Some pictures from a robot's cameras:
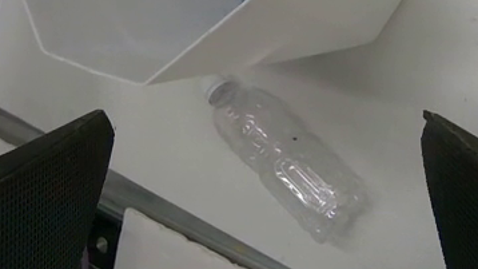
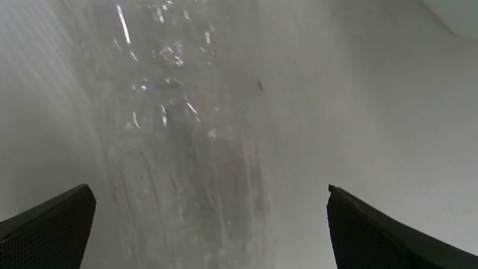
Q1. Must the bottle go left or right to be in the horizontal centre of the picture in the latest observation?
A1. right

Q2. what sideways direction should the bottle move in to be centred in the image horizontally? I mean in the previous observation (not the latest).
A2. left

